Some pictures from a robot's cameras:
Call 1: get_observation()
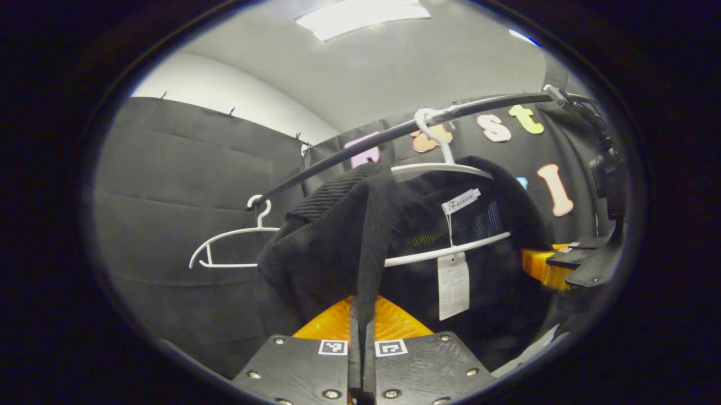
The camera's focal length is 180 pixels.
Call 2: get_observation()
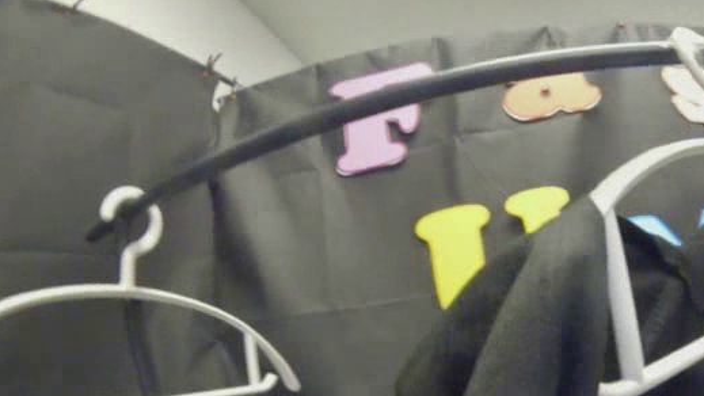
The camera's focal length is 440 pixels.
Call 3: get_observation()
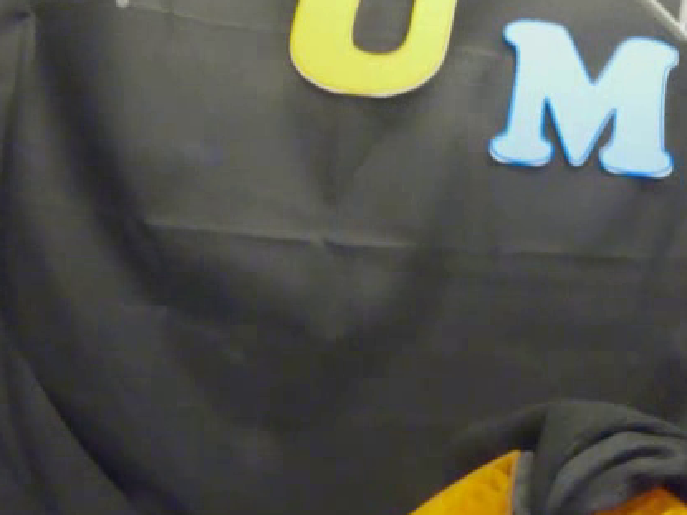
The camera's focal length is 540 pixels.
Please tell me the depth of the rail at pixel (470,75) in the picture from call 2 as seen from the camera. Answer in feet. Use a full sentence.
The z-distance from the camera to the rail at pixel (470,75) in the picture from call 2 is 0.8 ft.
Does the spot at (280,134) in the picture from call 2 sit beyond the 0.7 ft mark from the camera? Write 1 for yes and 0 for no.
1
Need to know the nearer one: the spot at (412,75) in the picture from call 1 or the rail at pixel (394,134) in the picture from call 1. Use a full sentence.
Comparing the spot at (412,75) in the picture from call 1 with the rail at pixel (394,134) in the picture from call 1, the nearer to the camera is the rail at pixel (394,134) in the picture from call 1.
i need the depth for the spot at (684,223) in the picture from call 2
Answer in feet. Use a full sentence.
In camera coordinates, the spot at (684,223) in the picture from call 2 has a depth of 2.3 ft.
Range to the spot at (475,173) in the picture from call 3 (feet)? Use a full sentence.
Looking through the camera, the spot at (475,173) in the picture from call 3 is about 2.4 ft away.
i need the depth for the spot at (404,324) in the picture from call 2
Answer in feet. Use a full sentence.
The distance from the camera to the spot at (404,324) in the picture from call 2 is 2.8 ft.
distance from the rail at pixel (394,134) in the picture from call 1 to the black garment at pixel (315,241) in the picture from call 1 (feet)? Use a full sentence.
The estimated distance from the black garment at pixel (315,241) in the picture from call 1 to the rail at pixel (394,134) in the picture from call 1 is 0.7 ft.
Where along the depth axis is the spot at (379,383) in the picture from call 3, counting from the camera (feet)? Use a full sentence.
Seen from the camera, the spot at (379,383) in the picture from call 3 lies at a depth of 2.8 ft.
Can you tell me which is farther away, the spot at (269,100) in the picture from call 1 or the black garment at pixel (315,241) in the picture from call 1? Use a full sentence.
Looking at the spot at (269,100) in the picture from call 1 and the black garment at pixel (315,241) in the picture from call 1, the one further back is the spot at (269,100) in the picture from call 1.
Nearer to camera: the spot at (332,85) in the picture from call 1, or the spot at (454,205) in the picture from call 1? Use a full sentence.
Of the spot at (332,85) in the picture from call 1 and the spot at (454,205) in the picture from call 1, nearest the camera position is the spot at (454,205) in the picture from call 1.
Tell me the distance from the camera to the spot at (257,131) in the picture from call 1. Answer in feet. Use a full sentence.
The range from the camera to the spot at (257,131) in the picture from call 1 is 3.3 ft.
